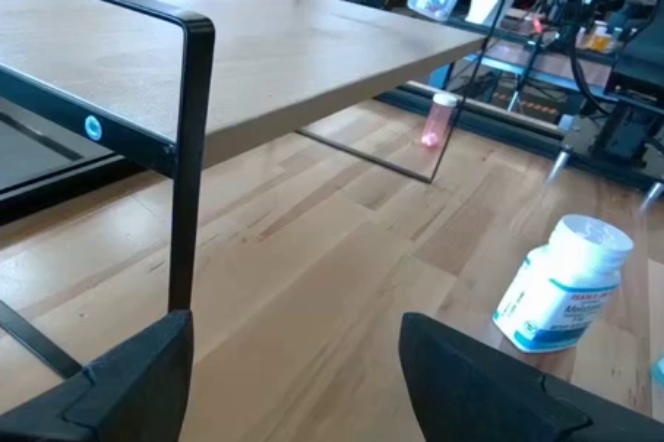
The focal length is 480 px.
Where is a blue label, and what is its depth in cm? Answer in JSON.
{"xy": [565, 283], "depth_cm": 27.1}
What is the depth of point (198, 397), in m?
0.24
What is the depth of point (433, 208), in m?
0.45
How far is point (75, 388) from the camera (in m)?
0.07
